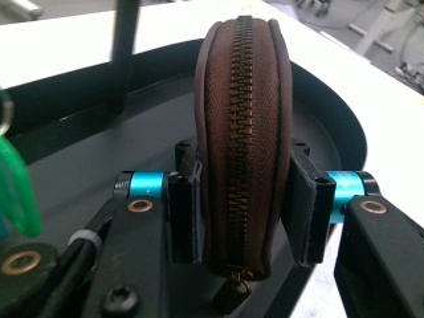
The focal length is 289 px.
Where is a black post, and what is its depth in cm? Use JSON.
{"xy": [122, 53], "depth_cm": 15.7}
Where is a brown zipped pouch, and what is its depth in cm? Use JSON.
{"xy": [243, 119], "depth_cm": 8.0}
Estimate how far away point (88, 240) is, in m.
0.068
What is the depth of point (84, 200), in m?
0.141
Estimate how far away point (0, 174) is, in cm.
9.0
